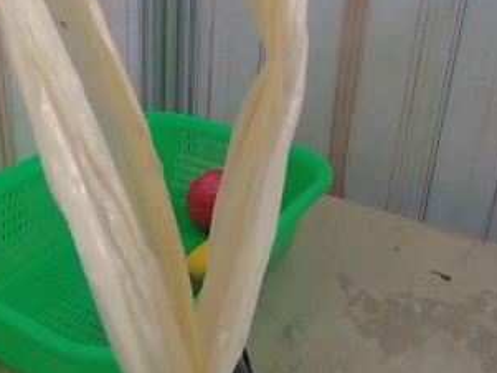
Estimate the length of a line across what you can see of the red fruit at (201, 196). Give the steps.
True span ~ 5.6 cm
Opposite edges: (195, 223), (207, 171)
Span in pixels = sqrt((207 - 195)**2 + (223 - 171)**2) = 53 px
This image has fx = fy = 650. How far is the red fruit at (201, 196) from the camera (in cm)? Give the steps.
Depth = focal length * true span / span in pixels = 650 * 5.6 / 53 = 68.7 cm
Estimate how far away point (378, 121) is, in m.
0.794
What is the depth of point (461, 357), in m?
0.540
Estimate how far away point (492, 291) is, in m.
0.625
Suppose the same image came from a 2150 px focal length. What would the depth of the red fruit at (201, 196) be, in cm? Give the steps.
Depth = focal length * true span / span in pixels = 2150 * 5.6 / 53 = 227.2 cm
